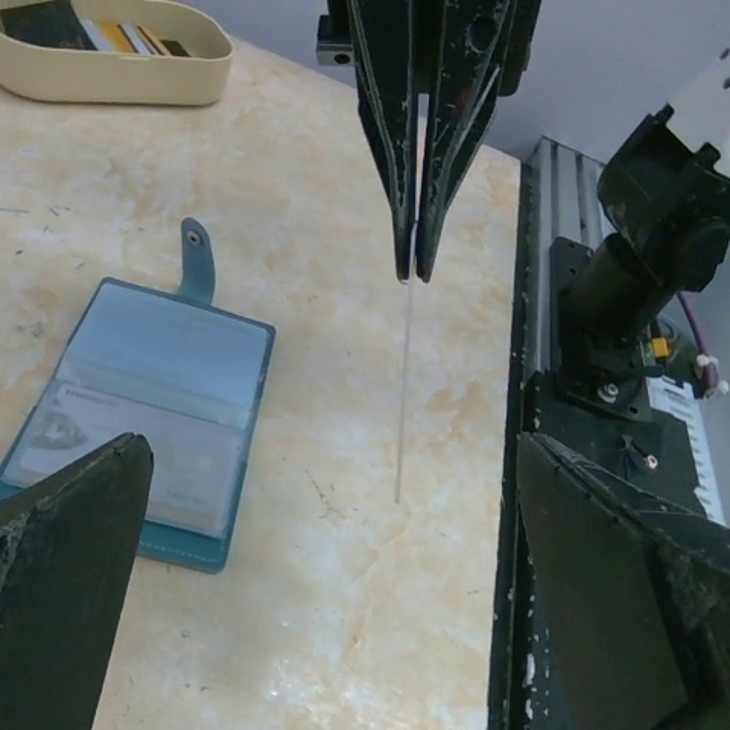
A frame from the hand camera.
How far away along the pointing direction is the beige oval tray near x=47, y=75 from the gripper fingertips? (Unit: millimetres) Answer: Close to 373 millimetres.
